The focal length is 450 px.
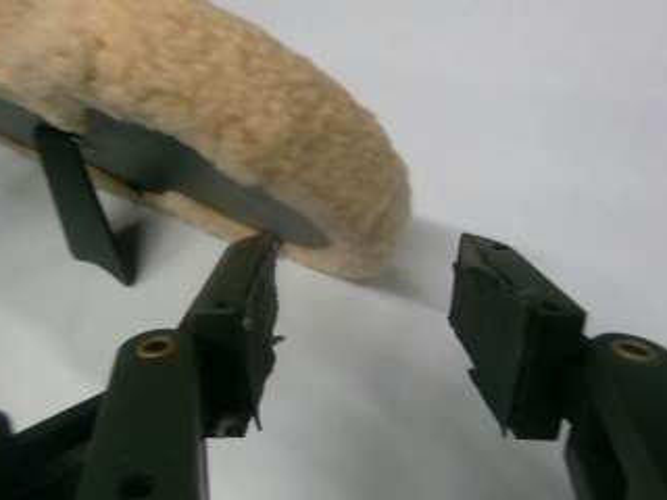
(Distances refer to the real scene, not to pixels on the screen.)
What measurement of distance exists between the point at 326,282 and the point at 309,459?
0.231 ft

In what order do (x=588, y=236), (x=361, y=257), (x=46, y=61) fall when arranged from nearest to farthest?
(x=46, y=61)
(x=361, y=257)
(x=588, y=236)

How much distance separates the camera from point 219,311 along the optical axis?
0.233ft

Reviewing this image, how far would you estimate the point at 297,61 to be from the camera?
0.329ft

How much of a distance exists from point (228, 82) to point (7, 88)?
8.1 centimetres

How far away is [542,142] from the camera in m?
0.21

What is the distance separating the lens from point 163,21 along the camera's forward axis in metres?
0.09

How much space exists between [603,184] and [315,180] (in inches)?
5.67

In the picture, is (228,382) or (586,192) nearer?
(228,382)

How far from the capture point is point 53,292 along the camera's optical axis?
0.745 feet

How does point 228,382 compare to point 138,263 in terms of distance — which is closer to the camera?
point 228,382

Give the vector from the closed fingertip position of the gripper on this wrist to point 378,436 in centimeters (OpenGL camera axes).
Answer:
(0.9, -5.6, -3.8)

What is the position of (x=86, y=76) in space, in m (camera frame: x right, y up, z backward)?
(-0.053, 0.037, -0.095)

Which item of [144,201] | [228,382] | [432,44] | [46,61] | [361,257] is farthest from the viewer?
[432,44]

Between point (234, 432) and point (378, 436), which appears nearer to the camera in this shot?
point (234, 432)

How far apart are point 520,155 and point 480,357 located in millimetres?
147

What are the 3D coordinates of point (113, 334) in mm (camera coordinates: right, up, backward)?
(-100, -38, -202)

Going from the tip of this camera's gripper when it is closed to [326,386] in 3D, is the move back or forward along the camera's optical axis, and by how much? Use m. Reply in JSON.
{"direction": "forward", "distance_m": 0.053}

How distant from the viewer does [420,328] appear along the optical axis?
171 mm

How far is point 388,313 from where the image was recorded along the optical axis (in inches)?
6.98

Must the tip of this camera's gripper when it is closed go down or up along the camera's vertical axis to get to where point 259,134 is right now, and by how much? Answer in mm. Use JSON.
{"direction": "up", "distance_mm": 31}

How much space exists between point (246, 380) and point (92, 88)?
2.85 inches

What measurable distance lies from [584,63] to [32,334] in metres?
0.31

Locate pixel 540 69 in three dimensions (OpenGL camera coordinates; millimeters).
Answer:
(110, 96, -243)

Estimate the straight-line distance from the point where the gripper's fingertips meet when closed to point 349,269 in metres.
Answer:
0.05

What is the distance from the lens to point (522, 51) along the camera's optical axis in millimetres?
256

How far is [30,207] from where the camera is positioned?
277mm
